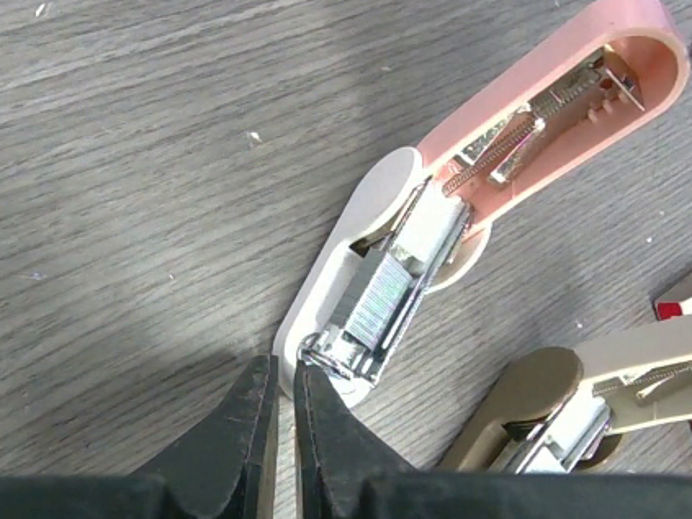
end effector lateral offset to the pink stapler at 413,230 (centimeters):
right: 3.1
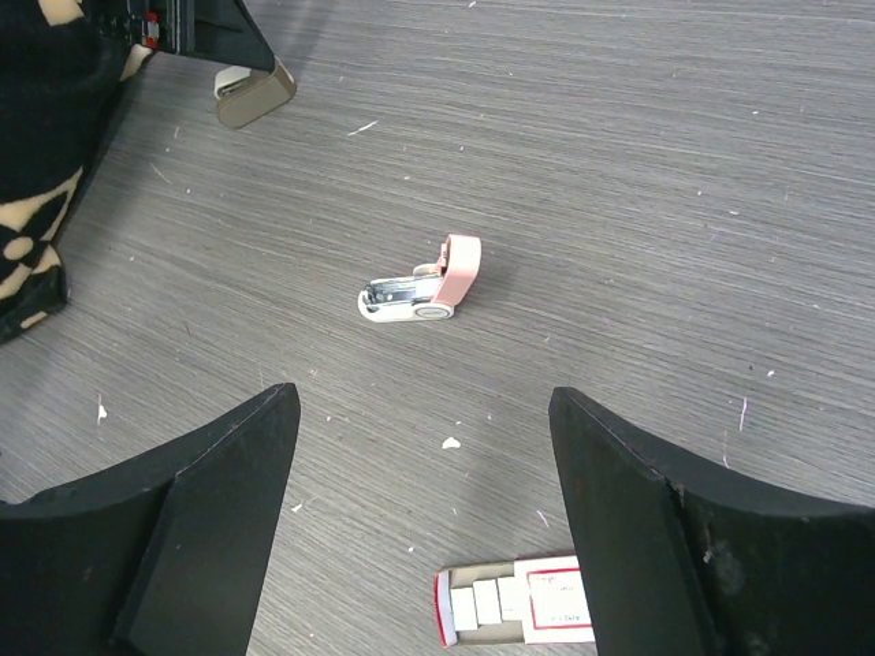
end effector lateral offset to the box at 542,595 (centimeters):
right: 5.7
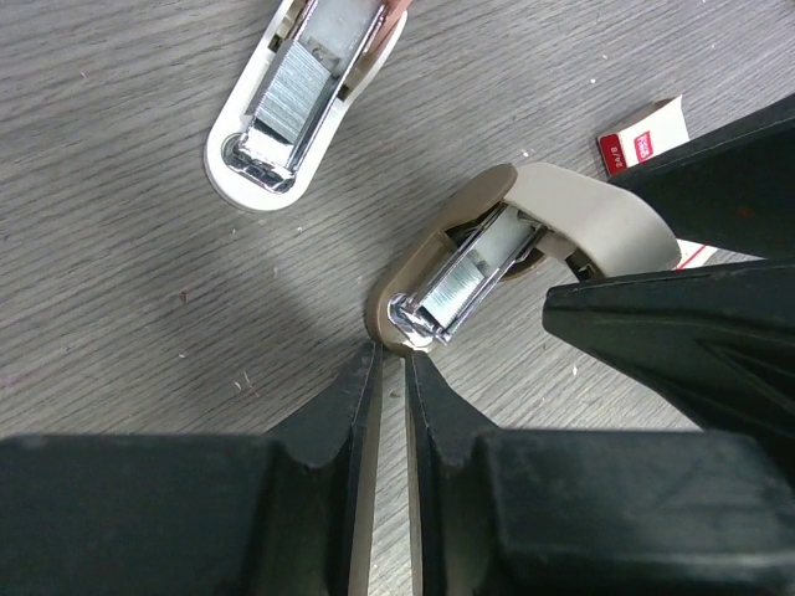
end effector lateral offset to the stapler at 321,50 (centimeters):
left: 1.7
